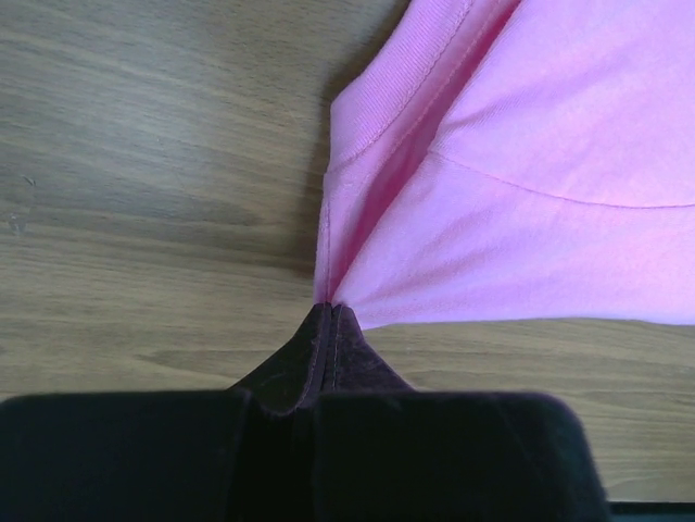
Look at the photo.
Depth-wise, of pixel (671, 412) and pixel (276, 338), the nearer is pixel (276, 338).
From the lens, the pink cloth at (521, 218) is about seventeen centimetres away.
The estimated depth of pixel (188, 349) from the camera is eighteen centimetres.
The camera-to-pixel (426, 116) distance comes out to fourteen centimetres.
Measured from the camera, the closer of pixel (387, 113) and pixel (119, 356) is pixel (387, 113).
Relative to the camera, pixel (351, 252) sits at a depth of fifteen centimetres.
